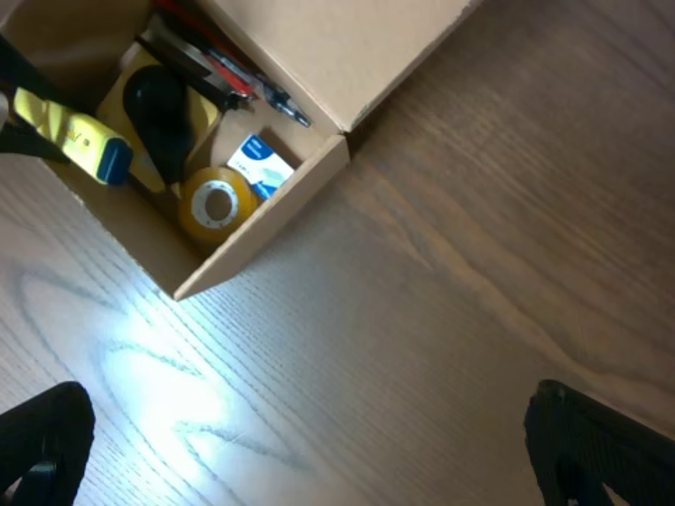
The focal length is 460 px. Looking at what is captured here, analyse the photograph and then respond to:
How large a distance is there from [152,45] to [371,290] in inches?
9.59

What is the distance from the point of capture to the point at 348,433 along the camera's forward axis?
1.163 ft

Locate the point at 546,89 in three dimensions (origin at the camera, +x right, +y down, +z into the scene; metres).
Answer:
(0.146, -0.115, 0.329)

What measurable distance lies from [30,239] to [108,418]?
163 millimetres

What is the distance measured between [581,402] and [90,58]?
357 millimetres

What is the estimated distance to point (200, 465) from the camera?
0.364 meters

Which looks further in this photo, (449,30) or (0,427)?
(449,30)

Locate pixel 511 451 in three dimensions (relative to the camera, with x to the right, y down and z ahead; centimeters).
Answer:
(12.8, 14.8, 34.7)

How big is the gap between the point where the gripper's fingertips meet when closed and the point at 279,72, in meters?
0.219

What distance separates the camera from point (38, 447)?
0.249ft

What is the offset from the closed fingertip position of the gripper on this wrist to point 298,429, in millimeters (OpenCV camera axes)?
(-23, 104, 262)

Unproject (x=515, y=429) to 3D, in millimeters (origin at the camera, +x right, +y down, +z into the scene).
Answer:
(130, 130, 346)

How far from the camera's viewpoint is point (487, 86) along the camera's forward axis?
33.1cm

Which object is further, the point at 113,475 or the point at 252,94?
the point at 113,475

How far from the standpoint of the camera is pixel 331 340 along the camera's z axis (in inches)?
13.80

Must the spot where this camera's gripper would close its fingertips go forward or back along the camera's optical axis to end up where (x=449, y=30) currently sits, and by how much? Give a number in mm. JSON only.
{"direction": "forward", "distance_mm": 137}

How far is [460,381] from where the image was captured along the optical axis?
0.346 m

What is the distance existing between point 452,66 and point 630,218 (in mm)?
164

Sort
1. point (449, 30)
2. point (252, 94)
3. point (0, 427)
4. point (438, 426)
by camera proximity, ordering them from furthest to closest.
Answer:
1. point (438, 426)
2. point (252, 94)
3. point (449, 30)
4. point (0, 427)

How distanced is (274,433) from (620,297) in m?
0.274

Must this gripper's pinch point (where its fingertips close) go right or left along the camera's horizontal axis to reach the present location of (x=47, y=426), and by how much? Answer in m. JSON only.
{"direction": "left", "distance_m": 0.045}

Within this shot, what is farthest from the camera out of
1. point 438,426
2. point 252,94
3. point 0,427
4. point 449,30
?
point 438,426

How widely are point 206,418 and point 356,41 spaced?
0.297m

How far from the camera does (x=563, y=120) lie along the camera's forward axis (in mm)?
330

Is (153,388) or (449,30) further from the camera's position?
(153,388)

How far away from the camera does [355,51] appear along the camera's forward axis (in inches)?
9.22

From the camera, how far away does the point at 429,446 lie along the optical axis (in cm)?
35.1
